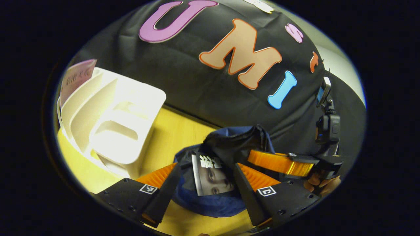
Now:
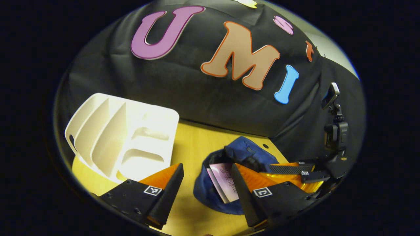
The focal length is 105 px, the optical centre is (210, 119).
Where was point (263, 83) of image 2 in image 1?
[258, 83]
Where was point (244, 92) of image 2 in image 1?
[238, 89]
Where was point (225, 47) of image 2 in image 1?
[228, 41]
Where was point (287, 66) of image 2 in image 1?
[286, 72]
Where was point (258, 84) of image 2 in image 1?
[253, 83]
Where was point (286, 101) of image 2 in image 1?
[278, 106]
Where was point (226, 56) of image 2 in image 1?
[227, 50]
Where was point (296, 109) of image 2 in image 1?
[287, 116]
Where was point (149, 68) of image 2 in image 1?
[149, 51]
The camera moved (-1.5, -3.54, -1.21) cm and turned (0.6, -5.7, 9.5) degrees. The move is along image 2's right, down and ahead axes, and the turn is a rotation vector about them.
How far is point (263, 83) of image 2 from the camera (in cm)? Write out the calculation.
Same point in image 1: (258, 83)
Lens distortion: too large to triangulate
Estimated depth ≈ 42.6 cm
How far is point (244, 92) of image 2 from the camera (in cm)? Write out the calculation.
Same point in image 1: (238, 89)
Lens distortion: too large to triangulate
Estimated depth ≈ 44.0 cm
